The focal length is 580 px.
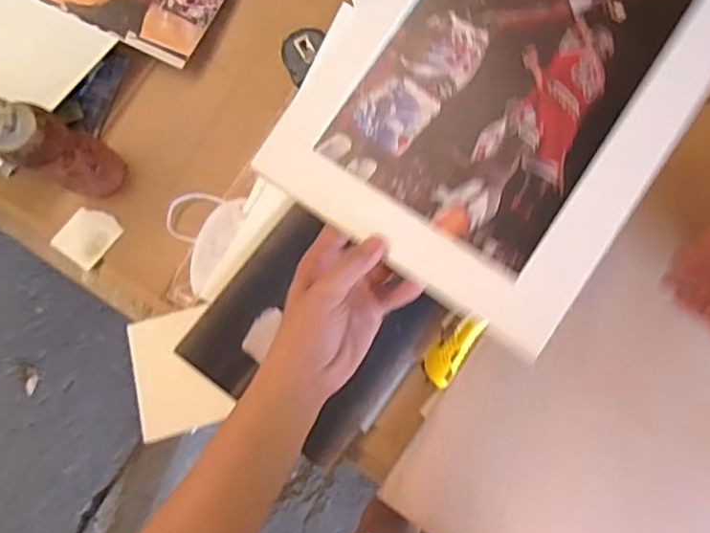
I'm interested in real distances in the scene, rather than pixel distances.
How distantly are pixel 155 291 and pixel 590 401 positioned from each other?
48.2 centimetres

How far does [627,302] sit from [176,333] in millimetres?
471

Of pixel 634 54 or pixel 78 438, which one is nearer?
pixel 634 54

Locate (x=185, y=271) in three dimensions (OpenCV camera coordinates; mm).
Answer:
(-180, 3, 675)

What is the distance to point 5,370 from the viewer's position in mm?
1527

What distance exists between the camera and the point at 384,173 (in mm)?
433

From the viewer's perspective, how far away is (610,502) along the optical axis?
569 millimetres

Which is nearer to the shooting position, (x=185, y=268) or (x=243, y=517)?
(x=243, y=517)

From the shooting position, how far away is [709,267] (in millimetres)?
408

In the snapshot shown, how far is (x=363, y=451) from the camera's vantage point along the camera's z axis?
612 mm

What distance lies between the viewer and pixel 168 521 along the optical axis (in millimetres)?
400

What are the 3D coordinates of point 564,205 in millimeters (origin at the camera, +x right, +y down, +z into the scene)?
(146, -42, 384)

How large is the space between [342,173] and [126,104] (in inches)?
15.30

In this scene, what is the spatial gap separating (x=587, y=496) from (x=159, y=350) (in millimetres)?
468

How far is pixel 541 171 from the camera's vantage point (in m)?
0.390

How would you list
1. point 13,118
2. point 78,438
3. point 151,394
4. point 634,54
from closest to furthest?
point 634,54 → point 13,118 → point 151,394 → point 78,438

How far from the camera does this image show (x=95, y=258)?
69.3 cm

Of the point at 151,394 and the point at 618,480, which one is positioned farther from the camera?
the point at 151,394

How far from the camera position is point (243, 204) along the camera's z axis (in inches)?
25.81

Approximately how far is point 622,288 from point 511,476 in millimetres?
225

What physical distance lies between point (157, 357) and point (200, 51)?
1.153ft

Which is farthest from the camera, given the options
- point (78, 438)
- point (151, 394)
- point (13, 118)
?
point (78, 438)

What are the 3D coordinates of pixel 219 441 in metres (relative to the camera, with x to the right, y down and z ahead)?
(-0.086, 0.116, 0.415)
